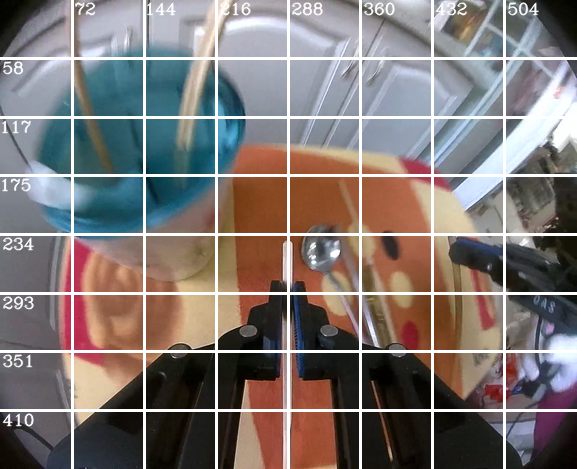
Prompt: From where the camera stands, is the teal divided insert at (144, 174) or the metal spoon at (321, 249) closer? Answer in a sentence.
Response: I'd say the teal divided insert.

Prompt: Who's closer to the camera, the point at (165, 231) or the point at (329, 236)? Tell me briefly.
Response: Going with the point at (165, 231).

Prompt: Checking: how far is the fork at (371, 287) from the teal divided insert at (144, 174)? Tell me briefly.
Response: About 20.8 centimetres, straight-line.

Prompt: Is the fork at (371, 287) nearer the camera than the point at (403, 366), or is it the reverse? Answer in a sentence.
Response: I'd say the point at (403, 366).

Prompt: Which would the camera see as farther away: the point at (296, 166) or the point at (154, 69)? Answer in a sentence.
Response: That would be the point at (296, 166).

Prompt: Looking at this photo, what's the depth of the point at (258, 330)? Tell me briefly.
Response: Looks like 8.3 centimetres.

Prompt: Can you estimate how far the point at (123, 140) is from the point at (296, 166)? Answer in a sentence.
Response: That's roughly 18.8 centimetres.

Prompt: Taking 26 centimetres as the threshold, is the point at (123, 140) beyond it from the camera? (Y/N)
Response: N

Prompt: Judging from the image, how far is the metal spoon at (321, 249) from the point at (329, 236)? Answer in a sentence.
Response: I get 1.5 centimetres.

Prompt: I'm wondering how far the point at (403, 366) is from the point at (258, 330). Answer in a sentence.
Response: It's about 5.7 centimetres.

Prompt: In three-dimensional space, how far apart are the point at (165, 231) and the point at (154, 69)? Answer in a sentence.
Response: That's roughly 11.5 centimetres.

